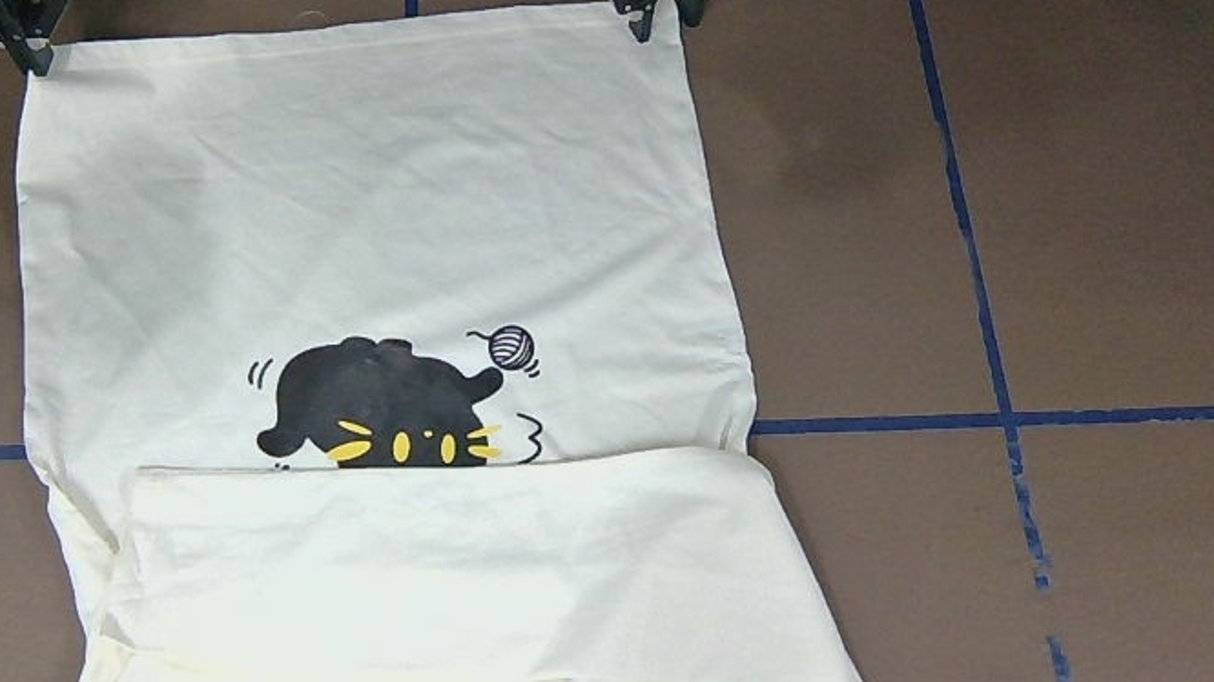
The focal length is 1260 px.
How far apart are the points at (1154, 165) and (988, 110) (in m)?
0.129
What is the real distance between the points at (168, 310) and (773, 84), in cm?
48.0
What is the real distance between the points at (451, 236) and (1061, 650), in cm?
48.1
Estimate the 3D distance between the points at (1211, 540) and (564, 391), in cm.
43.8
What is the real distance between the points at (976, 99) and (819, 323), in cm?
23.8
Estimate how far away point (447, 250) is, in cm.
89.0
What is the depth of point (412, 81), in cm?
94.5
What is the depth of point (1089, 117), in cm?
96.7
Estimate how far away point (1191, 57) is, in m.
0.998
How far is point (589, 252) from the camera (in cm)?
89.1
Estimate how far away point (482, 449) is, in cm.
83.4
